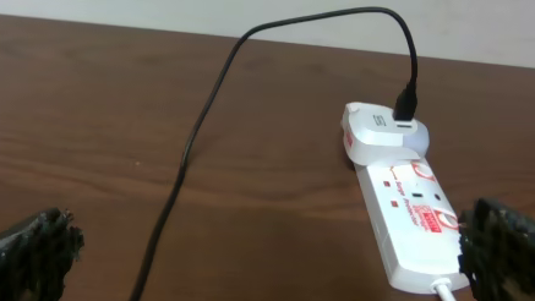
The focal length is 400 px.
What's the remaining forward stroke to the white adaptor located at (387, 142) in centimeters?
21.2 centimetres.
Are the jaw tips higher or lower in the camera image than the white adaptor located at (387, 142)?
Lower.
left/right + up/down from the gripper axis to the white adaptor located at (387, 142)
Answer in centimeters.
10.5 centimetres right, 10.1 centimetres down.
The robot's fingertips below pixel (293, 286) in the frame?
No.
